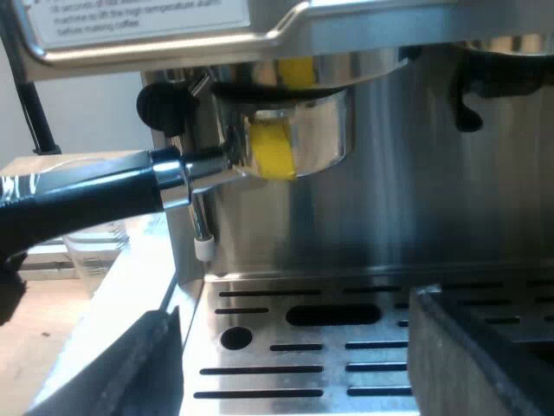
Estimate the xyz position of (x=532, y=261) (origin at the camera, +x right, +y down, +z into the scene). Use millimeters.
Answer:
(156, 28, 336)

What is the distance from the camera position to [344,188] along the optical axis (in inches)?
12.70

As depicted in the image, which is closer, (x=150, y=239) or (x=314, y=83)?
(x=314, y=83)

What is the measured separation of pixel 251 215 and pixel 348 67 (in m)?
0.157

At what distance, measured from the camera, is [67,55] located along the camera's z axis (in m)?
0.175

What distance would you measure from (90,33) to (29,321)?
1.082ft

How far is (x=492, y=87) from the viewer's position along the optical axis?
266 mm

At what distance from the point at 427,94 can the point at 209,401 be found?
0.658ft

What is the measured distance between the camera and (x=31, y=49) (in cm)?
17.5

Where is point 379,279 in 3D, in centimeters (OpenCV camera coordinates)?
(6.1, 4.0, 33.9)

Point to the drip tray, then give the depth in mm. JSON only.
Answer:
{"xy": [260, 351], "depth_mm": 296}

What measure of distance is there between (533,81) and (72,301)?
380 millimetres

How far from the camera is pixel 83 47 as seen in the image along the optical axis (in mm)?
173

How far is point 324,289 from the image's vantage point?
33.6 cm

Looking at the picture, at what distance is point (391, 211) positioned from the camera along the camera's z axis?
0.328m

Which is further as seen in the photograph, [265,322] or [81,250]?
[81,250]

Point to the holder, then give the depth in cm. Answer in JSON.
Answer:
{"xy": [299, 139], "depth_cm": 20.6}

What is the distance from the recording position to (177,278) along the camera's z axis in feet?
1.194

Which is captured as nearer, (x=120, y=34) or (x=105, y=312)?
(x=120, y=34)
